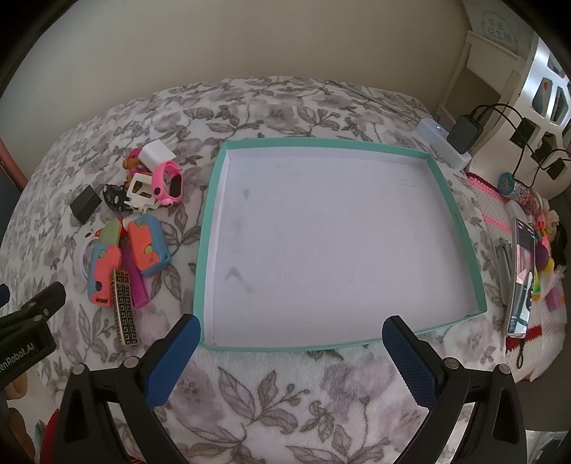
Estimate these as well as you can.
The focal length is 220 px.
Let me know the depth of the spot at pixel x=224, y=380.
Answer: Around 16.4 cm.
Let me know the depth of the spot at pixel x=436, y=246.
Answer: Around 22.0 cm.
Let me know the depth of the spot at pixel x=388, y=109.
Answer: Around 34.6 cm.
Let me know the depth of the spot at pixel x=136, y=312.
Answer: Around 18.4 cm.
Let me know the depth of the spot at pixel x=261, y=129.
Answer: Around 29.5 cm.
